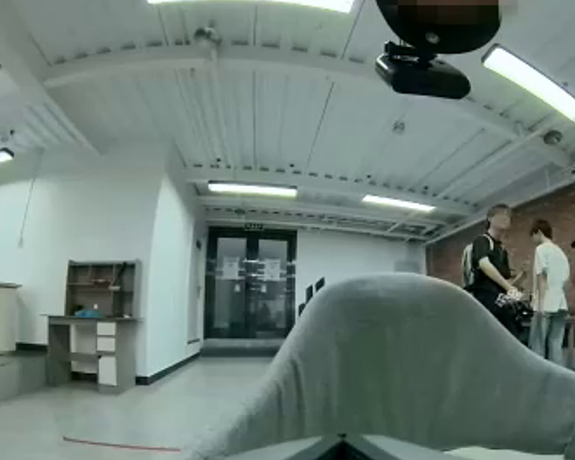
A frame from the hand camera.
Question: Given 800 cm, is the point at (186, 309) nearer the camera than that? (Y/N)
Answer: Y

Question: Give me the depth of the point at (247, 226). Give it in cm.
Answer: 511.9

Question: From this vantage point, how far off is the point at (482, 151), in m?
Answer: 3.017

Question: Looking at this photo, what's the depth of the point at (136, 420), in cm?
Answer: 158.3

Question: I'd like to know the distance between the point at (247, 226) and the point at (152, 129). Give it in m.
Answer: 2.380

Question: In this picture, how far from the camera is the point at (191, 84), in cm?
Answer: 269.3

